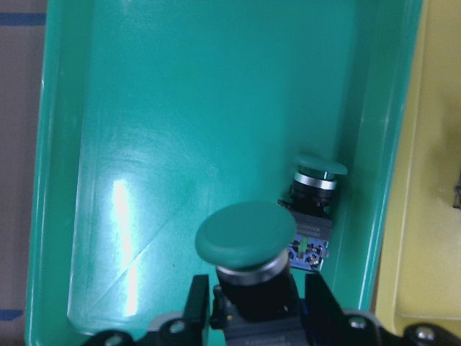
> Planning a pinch grasp: is the green-capped button @ (245,234) narrower than the 2 cm finger gap?
(A) Yes
(B) No
B
